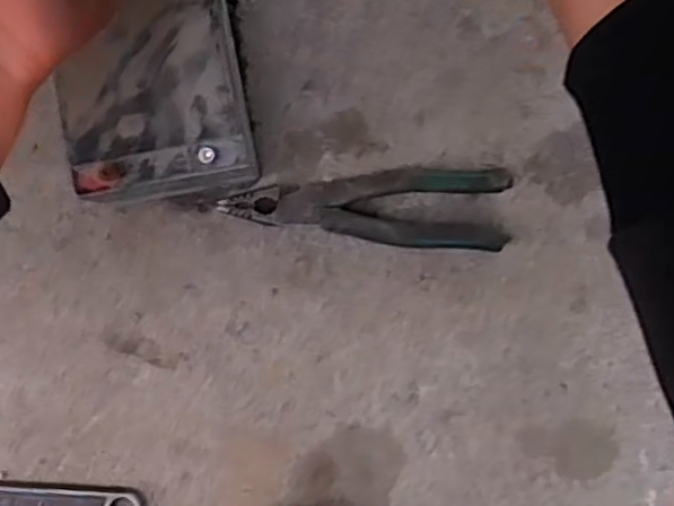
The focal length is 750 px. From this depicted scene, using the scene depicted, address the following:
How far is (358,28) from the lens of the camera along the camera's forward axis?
0.505 m

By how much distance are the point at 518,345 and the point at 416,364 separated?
7.1 centimetres

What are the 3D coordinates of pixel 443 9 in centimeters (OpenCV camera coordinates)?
(7.2, -16.6, 51.2)

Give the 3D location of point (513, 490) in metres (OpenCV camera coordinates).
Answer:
(0.119, 0.160, 0.508)

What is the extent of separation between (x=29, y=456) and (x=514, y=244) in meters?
0.352

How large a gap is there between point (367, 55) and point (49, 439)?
0.334m

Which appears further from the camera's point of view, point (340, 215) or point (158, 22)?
point (340, 215)

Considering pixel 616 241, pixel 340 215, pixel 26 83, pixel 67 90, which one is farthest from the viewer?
pixel 340 215

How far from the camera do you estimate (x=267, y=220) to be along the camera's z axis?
0.489 meters

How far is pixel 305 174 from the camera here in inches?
19.78

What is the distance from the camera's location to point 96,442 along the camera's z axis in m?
0.495

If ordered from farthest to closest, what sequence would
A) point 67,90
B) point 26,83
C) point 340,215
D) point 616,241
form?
point 340,215 → point 67,90 → point 26,83 → point 616,241

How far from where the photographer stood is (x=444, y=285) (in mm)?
504

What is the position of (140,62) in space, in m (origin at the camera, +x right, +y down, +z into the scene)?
(-0.106, -0.103, 0.401)

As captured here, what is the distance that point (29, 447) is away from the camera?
1.603 ft

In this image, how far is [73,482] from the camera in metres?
0.492

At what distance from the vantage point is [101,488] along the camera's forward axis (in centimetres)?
49.4

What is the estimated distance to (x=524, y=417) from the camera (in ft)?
1.667

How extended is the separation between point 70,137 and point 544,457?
369mm

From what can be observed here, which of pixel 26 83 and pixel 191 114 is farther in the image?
pixel 191 114

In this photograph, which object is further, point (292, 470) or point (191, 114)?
point (292, 470)

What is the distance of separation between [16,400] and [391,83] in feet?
1.077

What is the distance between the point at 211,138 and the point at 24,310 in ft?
0.635
